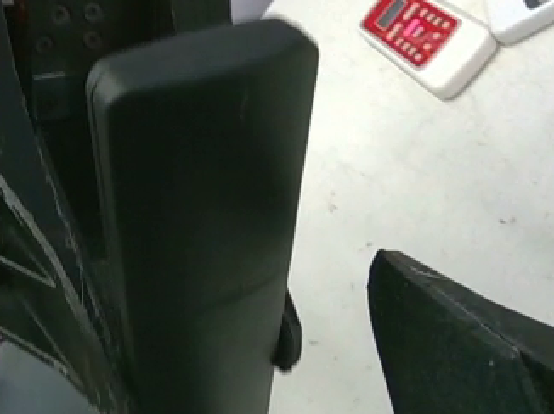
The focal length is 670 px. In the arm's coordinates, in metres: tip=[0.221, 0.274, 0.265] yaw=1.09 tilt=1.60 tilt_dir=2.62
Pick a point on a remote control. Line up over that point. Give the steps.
Remote control: at (432, 39)
Going straight down, the gripper lands at: (279, 315)
Error right in the picture ~ -0.009 m, ignoring height (the point only appears right of the landing spot because of the viewpoint)
Error up in the picture ~ 0.313 m
Picture right, in the arm's axes = (cos(yaw), sin(yaw)) = (cos(1.09), sin(1.09)) = (0.462, 0.887)
Picture up, in the arm's axes = (-sin(yaw), cos(yaw)) = (-0.887, 0.462)
Move = error right * picture right + error up * picture up = -0.009 * (0.462, 0.887) + 0.313 * (-0.887, 0.462) = (-0.282, 0.137) m
Goal = tip + move = (0.221, 0.274) + (-0.282, 0.137) = (-0.061, 0.411) m
Distance to move = sqrt((-0.282)**2 + 0.137**2) = 0.314 m
Lined up already (within 0.02 m)? 0.314 >= 0.02, so no
